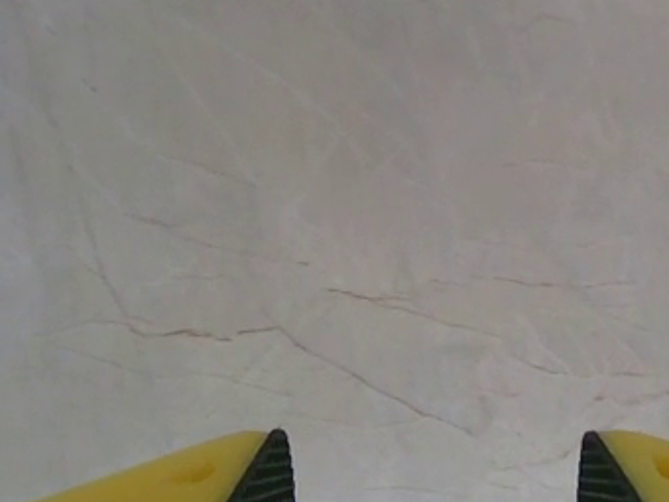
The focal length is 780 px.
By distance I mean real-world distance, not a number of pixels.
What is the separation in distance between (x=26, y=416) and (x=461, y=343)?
0.11 metres

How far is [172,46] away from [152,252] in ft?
0.17

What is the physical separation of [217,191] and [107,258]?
31mm

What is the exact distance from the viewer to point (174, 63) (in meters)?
0.20

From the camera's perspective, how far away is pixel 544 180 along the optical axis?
0.696 feet

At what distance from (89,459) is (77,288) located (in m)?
0.04

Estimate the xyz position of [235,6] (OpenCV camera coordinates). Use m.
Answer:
(-0.026, -0.063, 0.199)

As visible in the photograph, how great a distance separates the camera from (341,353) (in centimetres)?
20.5

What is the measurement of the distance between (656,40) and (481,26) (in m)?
0.06

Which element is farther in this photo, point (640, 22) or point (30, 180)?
point (640, 22)

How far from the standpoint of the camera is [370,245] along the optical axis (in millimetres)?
206

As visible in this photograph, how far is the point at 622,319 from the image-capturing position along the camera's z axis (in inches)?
8.52

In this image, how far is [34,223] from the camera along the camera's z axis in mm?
194

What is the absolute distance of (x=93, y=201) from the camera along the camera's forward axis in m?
0.20

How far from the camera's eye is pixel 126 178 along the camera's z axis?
19.7 cm

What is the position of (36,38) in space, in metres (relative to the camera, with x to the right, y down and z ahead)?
(-0.072, -0.052, 0.193)

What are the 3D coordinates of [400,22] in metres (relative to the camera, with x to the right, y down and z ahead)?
(0.018, -0.062, 0.206)

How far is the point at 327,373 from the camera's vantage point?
0.672 ft
